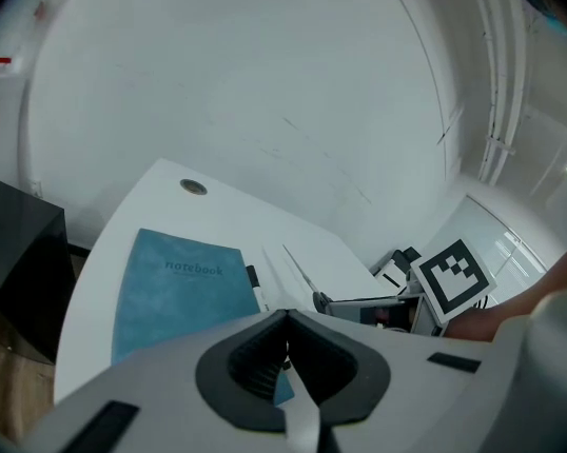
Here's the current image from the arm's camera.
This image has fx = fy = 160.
distance from camera to pixel (157, 238) (centimetres) ... 16.9
more remote of pixel (191, 340) and the pen at (255, 284) ... pen at (255, 284)
Euclidean pixel (352, 96)–the pen at (255, 284) (centimetres) ... 91.3
pixel (356, 248) depth value (centimetres) ... 149.4
distant one of pixel (329, 334), pixel (218, 230) ... pixel (218, 230)
